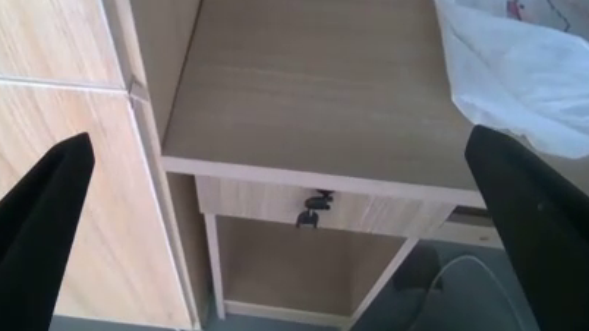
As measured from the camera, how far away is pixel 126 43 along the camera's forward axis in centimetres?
35.1

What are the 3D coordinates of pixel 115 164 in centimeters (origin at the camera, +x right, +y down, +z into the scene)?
(-17.5, 0.0, 46.2)

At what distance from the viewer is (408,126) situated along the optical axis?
0.525m

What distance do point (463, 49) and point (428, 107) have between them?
67 mm

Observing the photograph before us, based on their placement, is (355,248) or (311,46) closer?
(311,46)

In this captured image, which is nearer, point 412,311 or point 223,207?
point 223,207

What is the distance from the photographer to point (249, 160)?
47.9 cm

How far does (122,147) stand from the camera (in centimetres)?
43.7

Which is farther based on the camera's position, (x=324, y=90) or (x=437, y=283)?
(x=437, y=283)

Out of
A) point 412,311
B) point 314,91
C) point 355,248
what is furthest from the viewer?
point 412,311

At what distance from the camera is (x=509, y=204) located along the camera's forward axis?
0.381 feet

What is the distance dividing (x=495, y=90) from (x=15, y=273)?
48.8 centimetres

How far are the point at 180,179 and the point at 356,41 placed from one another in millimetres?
261

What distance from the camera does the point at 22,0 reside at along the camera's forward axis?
0.303m

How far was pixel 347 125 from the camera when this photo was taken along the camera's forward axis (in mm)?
517

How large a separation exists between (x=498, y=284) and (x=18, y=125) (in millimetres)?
1083

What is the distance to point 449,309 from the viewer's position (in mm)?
1131

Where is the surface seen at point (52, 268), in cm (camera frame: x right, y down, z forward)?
(-5.2, 2.2, 10.0)

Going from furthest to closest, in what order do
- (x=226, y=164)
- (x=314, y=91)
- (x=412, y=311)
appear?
(x=412, y=311) → (x=314, y=91) → (x=226, y=164)

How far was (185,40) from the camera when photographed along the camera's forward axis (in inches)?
20.94

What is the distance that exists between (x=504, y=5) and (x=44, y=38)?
20.79 inches

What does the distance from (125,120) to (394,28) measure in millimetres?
356

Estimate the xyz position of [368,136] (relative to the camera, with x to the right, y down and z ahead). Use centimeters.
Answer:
(7.2, -2.8, 51.2)
